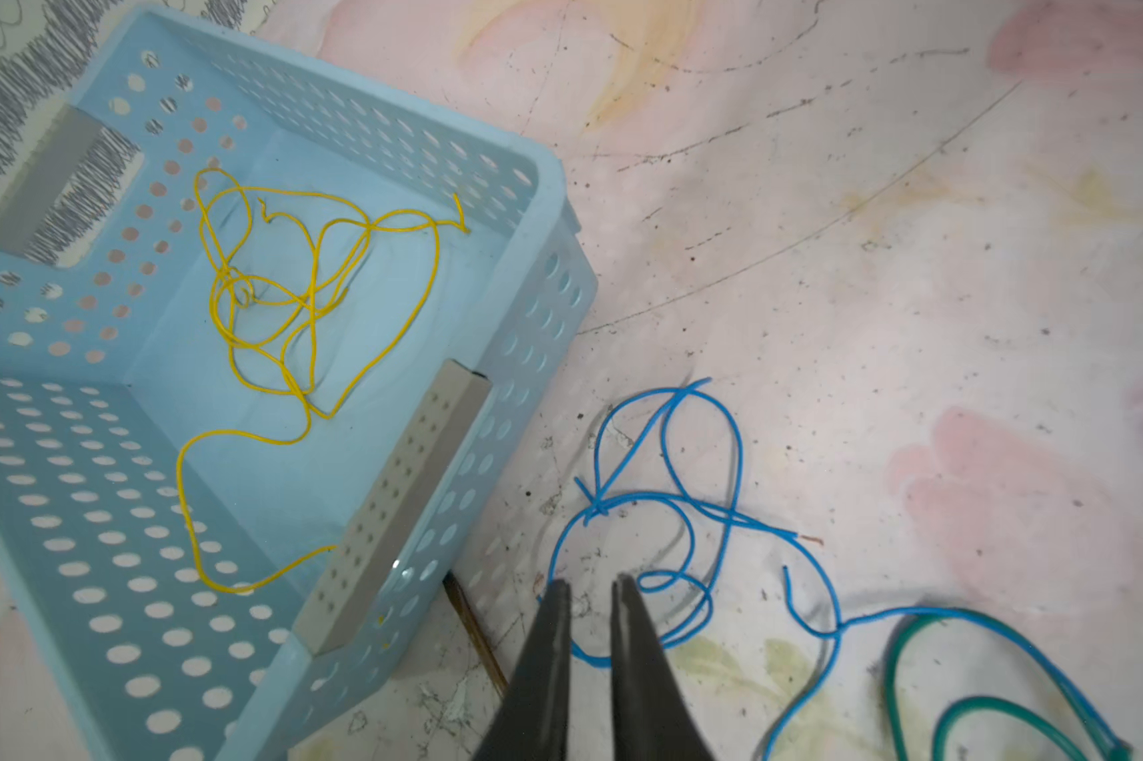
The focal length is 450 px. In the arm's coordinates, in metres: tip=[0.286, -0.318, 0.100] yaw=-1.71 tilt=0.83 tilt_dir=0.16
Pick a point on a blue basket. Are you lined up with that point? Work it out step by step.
Blue basket: at (100, 379)
Spot straight below the gripper: (661, 560)
Error right in the image ≈ -0.341 m
Error up in the image ≈ 0.092 m
Image right, in the arm's axes = (cos(yaw), sin(yaw)) = (cos(-1.71), sin(-1.71)) = (-0.139, -0.990)
Image up, in the arm's axes = (-sin(yaw), cos(yaw)) = (0.990, -0.139)
Move = error right × image right + error up × image up = -0.341 × (-0.139, -0.990) + 0.092 × (0.990, -0.139) = (0.138, 0.325) m
New position = tip + move = (0.286, -0.318) + (0.138, 0.325) = (0.424, 0.007) m
Distance to move = √(0.138² + 0.325²) = 0.353 m
Lined up (within 0.02 m)? 0.353 ≥ 0.02, so no
